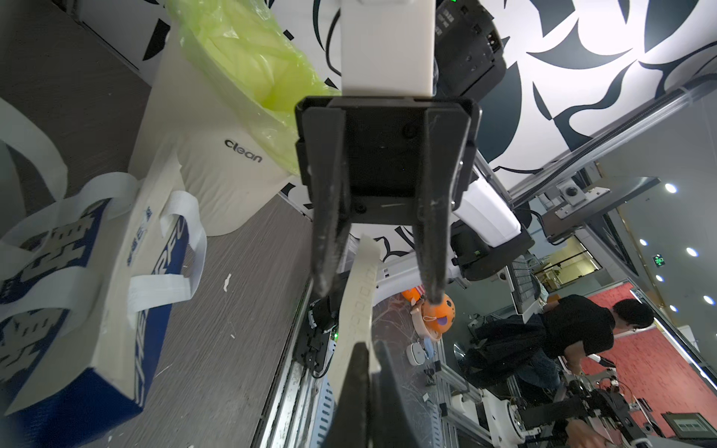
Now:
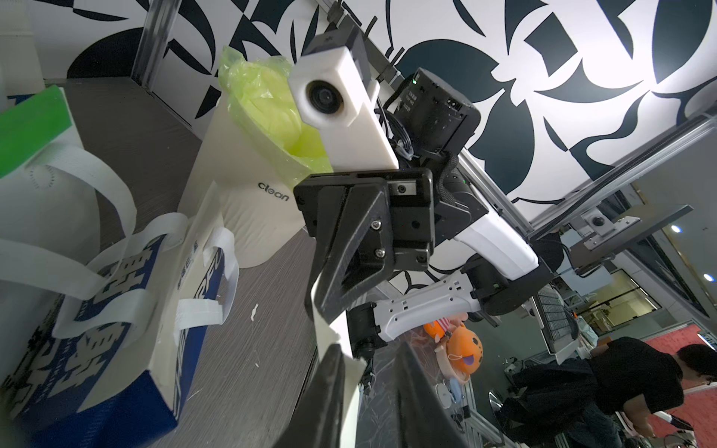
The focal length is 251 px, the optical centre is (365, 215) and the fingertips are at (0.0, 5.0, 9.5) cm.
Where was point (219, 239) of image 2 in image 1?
[180, 206]
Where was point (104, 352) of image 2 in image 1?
[39, 341]
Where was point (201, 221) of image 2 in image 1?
[155, 184]
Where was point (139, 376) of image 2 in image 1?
[80, 375]
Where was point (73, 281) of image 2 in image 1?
out of view
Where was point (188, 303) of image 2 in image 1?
[144, 280]
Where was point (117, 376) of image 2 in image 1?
[54, 372]
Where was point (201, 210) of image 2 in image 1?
[153, 171]
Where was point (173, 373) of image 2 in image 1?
[132, 359]
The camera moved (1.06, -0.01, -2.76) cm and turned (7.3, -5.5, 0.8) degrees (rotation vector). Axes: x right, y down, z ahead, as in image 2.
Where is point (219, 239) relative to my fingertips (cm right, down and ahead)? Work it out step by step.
Same point in image 1: (180, 206)
Lens distortion: small
Without the rotation = (180, 206) rotated by (-7.3, 5.5, -0.8) degrees = (214, 240)
Disparity in x = 214 - 219 = -5 px, too small to triangulate
Estimated depth ≈ 28.5 cm
Right of the camera = (x - centre x) × depth / focal length = (219 - 365) × 28.5 / 251 = -16.6 cm
Down from the camera = (y - centre y) × depth / focal length = (239 - 215) × 28.5 / 251 = 2.7 cm
From the fingertips = (right, down, depth) - fingertips = (-16.6, 2.7, 28.5) - (0.0, 5.0, 9.5) = (-16.6, -2.3, 19.0) cm
Would the fingertips close on that exact spot? no
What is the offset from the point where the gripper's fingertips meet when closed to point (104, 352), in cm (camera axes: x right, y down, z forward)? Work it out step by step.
Same point in image 1: (39, 341)
Lens distortion: small
Without the rotation = (39, 341) rotated by (-7.3, 5.5, -0.8) degrees = (79, 371)
Disparity in x = 79 - 104 = -25 px
Pixels from centre = 79 - 365 = -286 px
Depth = (focal length × move right - pixels from centre × move ahead) / disparity = (251 × 1.06 - (-286) × (-2.76)) / (-25) = (266.06 - 789.36) / (-25) = -523.3 / (-25) = 20.9 cm
Right of the camera ≈ -21.8 cm
Down from the camera ≈ 10.7 cm
From the fingertips = (right, down, depth) - fingertips = (-21.8, 10.7, 20.9) - (0.0, 5.0, 9.5) = (-21.8, 5.7, 11.4) cm
Would the fingertips close on that exact spot? no
